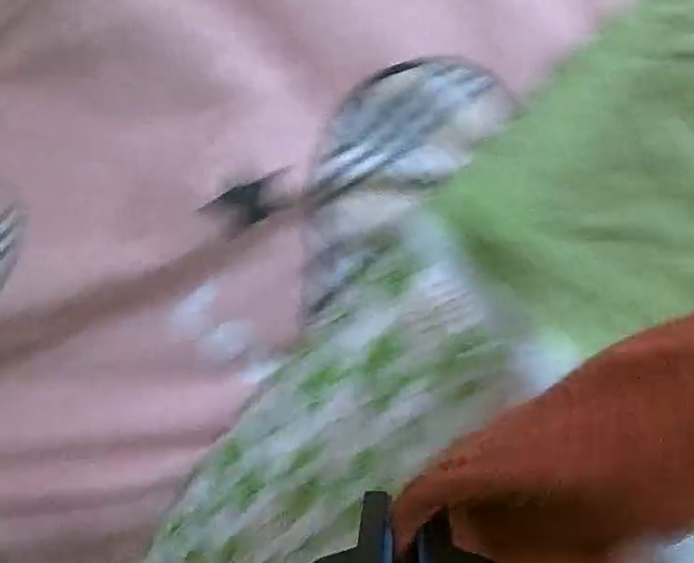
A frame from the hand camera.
Taking depth into account, pixel (458, 385) and pixel (284, 428) are fourteen centimetres apart.
Pixel (395, 245) and pixel (370, 435) sit about twelve centimetres from each other.
Measured from the camera, pixel (282, 533) is thirty centimetres away.
The depth of pixel (395, 245) is thirty-six centimetres.
